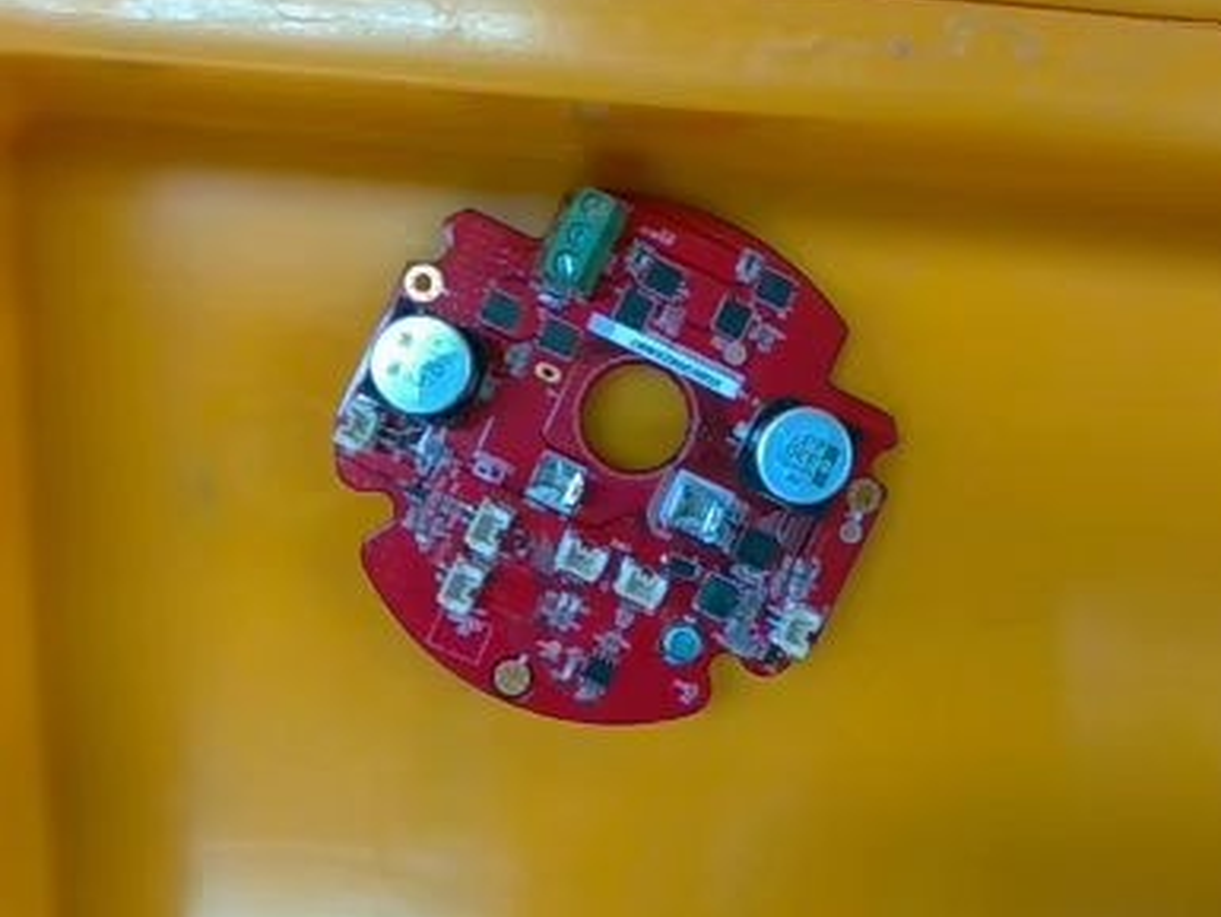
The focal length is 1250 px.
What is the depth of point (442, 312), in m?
0.210
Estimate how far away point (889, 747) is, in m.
0.236
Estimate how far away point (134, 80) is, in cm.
16.3
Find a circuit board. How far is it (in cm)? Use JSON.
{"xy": [585, 544], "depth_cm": 21.4}
